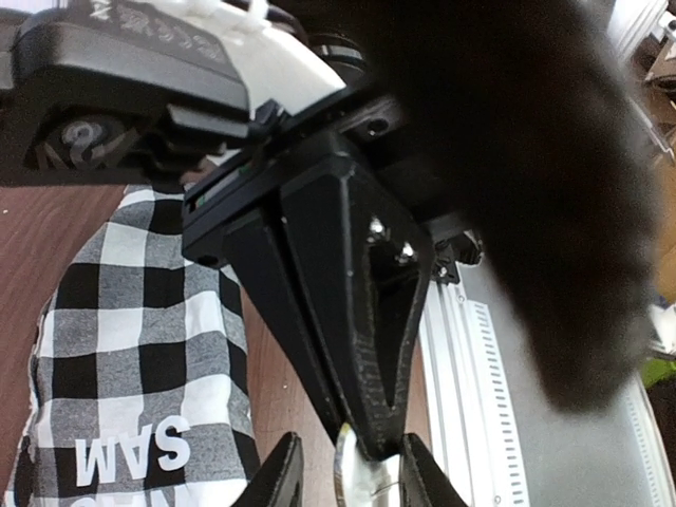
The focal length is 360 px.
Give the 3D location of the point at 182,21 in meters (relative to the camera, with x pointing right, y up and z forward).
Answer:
(-0.031, 0.045, 0.051)

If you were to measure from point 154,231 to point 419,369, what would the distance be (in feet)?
1.021

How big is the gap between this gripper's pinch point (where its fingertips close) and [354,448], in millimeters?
10

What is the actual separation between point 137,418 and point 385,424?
19.7 cm

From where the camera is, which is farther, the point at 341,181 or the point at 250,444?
the point at 250,444

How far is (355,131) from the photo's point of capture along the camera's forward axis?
9.6 cm

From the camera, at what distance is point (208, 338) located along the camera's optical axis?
0.238 m

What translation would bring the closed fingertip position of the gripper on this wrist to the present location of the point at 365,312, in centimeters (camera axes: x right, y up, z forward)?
(0.4, 4.1, -0.4)

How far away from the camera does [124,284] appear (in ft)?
0.843

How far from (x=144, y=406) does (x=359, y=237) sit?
0.218m

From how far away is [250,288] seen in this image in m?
0.099

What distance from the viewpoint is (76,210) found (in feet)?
1.112

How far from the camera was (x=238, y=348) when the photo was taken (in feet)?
0.846

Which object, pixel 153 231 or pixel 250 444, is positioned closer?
pixel 250 444

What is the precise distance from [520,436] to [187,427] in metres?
0.375

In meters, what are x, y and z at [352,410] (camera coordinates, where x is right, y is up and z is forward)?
(0.001, -0.038, 0.086)

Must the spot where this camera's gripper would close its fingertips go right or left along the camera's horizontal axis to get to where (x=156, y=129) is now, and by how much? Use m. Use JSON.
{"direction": "left", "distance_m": 0.036}

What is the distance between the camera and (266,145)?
10.3cm

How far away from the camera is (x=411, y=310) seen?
0.378ft

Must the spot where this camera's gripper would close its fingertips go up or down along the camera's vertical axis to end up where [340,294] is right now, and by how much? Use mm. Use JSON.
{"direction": "up", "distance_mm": 46}

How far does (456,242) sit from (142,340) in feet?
1.598

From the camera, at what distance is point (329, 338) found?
0.088 meters

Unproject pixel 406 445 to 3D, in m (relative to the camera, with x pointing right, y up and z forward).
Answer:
(0.015, -0.047, 0.083)

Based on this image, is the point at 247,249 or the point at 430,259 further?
the point at 430,259

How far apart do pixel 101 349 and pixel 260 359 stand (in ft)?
0.483

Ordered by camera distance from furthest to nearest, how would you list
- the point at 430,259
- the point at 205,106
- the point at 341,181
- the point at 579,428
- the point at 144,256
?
the point at 579,428 > the point at 144,256 > the point at 430,259 > the point at 341,181 > the point at 205,106

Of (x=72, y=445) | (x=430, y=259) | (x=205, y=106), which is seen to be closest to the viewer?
(x=205, y=106)
